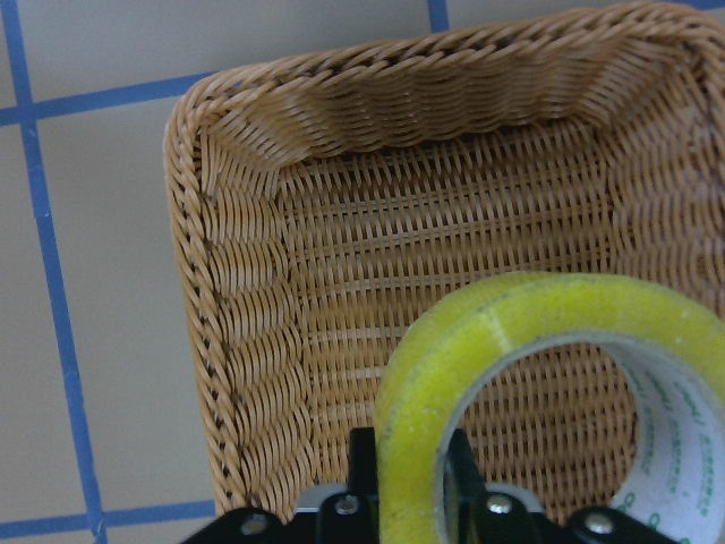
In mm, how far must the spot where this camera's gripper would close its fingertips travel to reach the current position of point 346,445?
143

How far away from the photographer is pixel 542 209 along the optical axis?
0.280m

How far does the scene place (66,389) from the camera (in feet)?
1.061

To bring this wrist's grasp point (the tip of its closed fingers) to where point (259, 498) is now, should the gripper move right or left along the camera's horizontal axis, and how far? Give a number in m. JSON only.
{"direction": "left", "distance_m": 0.063}

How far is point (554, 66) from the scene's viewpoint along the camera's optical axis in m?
0.228

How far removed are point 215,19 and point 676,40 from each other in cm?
23.4

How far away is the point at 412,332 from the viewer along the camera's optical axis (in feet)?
0.519

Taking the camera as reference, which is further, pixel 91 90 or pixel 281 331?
pixel 91 90

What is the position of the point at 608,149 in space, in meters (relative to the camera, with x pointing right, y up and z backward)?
(0.126, 0.064, -0.274)

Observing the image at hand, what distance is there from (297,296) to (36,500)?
0.718 feet

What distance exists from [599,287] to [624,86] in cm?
15.4

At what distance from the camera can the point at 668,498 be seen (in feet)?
0.516

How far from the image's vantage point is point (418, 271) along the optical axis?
28.7cm

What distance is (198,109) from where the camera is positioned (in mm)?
229

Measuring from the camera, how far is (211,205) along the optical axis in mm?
240

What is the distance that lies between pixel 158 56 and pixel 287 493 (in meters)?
0.252

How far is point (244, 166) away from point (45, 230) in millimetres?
145

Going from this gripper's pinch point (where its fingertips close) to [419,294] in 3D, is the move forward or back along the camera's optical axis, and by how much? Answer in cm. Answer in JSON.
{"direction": "forward", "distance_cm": 12.8}

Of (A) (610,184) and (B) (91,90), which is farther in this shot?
(B) (91,90)

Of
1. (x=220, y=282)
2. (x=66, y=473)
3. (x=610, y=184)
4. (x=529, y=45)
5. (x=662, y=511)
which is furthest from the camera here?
(x=66, y=473)

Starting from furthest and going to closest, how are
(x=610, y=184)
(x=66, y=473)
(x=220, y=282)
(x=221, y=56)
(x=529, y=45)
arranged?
(x=66, y=473), (x=221, y=56), (x=610, y=184), (x=220, y=282), (x=529, y=45)

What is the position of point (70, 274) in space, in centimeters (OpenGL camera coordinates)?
(-18.0, -0.2, -31.7)

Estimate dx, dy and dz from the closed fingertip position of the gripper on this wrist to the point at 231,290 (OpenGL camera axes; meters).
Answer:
(-0.076, 0.049, -0.087)

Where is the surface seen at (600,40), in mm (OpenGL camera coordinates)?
(96, 95, -216)

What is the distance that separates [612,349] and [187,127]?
0.626ft

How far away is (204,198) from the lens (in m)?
0.237

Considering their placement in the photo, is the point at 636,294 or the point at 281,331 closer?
the point at 636,294
